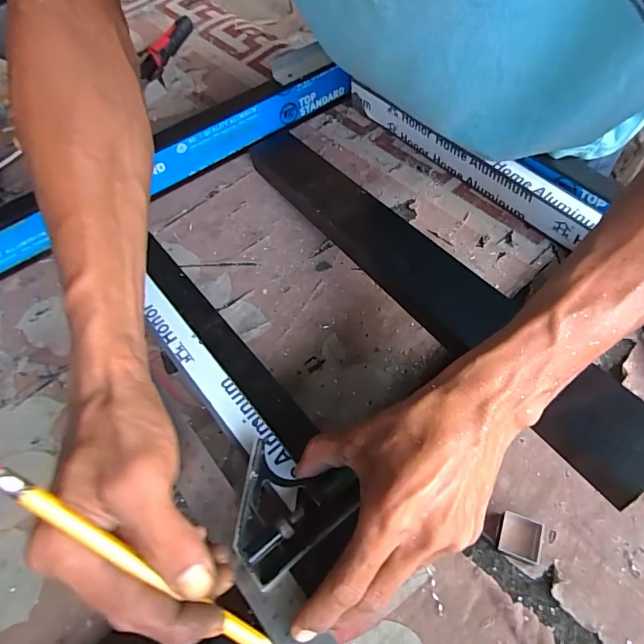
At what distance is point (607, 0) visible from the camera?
0.179 metres

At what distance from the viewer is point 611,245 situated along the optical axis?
224mm

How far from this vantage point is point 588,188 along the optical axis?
1.266 feet

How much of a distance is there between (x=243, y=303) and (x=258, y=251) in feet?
0.202

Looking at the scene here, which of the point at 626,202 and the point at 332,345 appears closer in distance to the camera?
the point at 626,202

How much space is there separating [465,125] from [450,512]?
0.250 meters

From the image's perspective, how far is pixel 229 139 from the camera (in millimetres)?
494

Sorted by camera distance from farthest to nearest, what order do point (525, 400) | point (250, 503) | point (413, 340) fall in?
point (413, 340)
point (250, 503)
point (525, 400)

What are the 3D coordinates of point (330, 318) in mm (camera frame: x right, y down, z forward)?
(10, -3, 389)

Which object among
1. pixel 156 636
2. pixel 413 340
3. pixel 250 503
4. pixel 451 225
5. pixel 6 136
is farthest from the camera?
pixel 6 136

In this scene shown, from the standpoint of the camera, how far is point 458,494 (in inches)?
8.12

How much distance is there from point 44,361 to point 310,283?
233 mm

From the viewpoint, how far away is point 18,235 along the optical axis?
0.425 meters

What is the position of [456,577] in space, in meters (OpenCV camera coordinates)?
(0.087, 0.164, 0.272)

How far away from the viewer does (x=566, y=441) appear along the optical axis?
0.245m

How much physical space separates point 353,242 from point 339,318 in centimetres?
6.7

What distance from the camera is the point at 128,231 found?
273 mm

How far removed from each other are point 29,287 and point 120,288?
242mm

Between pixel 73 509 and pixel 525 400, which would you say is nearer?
pixel 73 509

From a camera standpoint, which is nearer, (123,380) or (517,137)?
(123,380)

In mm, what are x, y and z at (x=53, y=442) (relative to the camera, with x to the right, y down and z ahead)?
(-203, 92, 354)

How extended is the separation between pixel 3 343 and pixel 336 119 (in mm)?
415

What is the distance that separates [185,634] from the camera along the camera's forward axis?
0.189 metres
